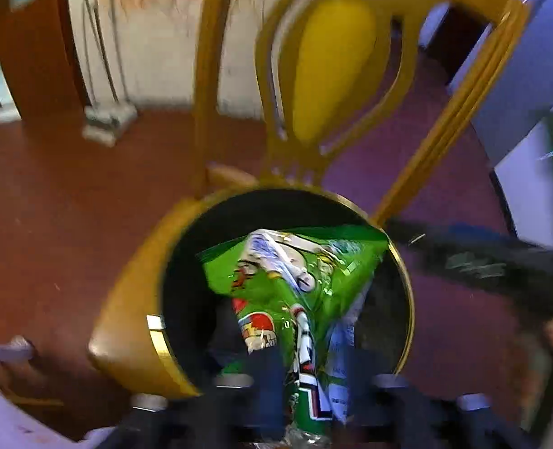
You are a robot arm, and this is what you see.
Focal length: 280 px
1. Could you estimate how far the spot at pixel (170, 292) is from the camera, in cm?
23.2 centimeters
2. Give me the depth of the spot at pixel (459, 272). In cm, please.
10.4 centimeters
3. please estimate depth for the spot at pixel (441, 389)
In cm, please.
75.4 centimeters
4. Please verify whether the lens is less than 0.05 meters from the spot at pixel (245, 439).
No
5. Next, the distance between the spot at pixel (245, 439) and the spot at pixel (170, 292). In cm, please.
19.1 centimeters
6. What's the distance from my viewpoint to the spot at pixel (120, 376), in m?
0.386 meters
